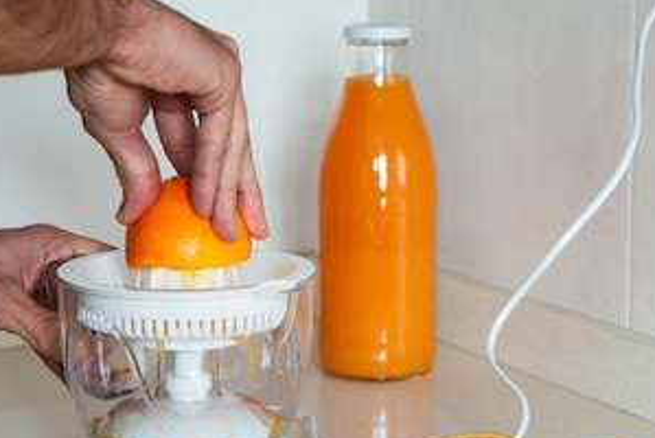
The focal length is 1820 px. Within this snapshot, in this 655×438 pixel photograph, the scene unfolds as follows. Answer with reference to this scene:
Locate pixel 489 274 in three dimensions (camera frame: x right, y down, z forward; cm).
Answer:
(15, 5, 169)

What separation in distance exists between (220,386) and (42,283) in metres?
0.17

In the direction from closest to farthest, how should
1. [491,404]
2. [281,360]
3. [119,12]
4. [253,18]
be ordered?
[119,12] → [281,360] → [491,404] → [253,18]

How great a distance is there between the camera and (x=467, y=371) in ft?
5.37

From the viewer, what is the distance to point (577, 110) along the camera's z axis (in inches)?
60.4

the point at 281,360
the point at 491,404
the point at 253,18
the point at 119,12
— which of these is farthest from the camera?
the point at 253,18

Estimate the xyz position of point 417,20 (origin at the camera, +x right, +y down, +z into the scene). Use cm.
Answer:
(9, -20, 179)

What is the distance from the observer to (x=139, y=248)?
1.18 metres

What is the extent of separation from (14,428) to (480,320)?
0.45 meters

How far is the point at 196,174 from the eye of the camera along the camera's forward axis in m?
1.15

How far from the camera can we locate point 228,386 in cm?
126

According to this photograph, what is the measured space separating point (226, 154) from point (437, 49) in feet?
2.10

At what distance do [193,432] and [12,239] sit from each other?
0.80 ft

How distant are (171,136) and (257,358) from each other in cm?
16

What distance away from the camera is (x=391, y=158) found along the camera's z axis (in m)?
1.57

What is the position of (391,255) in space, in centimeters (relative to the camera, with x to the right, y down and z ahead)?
(6, 3, 158)

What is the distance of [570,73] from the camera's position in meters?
1.54

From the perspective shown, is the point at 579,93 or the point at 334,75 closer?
the point at 579,93

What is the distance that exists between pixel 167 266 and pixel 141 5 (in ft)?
0.66

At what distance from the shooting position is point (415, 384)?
1600mm

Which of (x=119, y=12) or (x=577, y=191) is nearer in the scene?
(x=119, y=12)

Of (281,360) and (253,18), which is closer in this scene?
(281,360)

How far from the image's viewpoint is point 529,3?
1599mm
